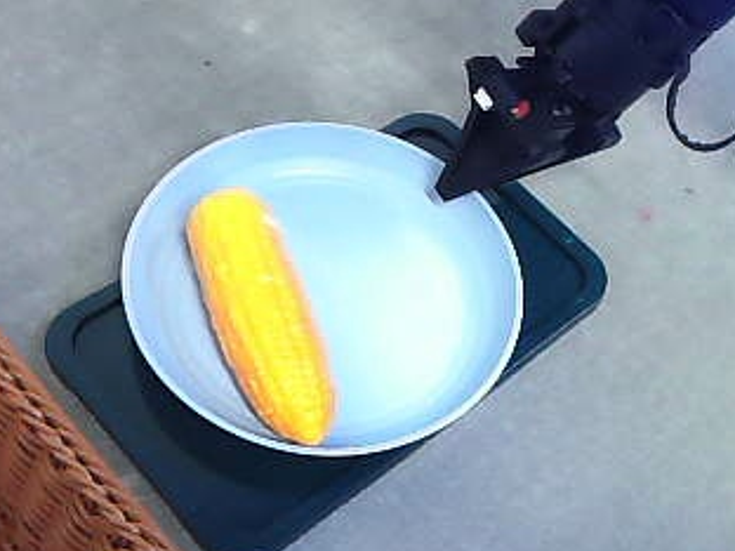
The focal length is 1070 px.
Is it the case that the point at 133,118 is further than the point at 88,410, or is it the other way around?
the point at 133,118

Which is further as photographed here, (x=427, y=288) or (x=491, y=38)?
(x=491, y=38)

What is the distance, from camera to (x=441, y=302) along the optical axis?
0.581 metres

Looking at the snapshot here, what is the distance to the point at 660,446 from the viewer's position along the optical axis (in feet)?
1.797

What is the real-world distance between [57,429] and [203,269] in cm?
12.9

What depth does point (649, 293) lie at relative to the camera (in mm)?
608

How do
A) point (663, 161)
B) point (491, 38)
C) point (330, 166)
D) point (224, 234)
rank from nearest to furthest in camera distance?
point (224, 234), point (330, 166), point (663, 161), point (491, 38)

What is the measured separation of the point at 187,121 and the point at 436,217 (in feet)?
0.528

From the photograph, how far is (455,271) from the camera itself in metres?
0.591

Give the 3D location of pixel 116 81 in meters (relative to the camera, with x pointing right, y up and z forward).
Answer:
(-0.148, 0.114, 0.659)

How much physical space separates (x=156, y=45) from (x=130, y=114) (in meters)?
0.059

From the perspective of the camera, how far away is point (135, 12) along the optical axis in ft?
2.276

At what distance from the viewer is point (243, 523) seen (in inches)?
19.53

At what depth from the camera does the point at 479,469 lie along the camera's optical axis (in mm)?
529

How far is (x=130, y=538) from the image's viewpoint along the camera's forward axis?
423 mm

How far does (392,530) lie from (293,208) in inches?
7.81

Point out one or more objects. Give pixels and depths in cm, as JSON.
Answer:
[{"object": "flat black tray", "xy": [201, 500], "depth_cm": 50.0}, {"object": "corn", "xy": [262, 316], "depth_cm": 52.2}, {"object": "light-blue plate", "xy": [425, 295], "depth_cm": 58.3}]

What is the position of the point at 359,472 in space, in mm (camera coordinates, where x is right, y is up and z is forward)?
(-4, -96, 515)
